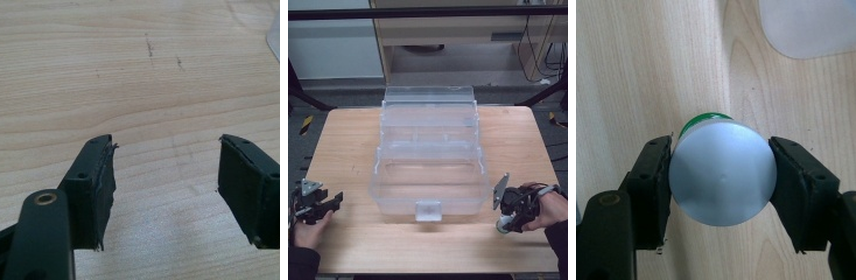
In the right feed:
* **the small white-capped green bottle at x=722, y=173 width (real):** 4 cm
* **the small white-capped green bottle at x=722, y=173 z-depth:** 9 cm
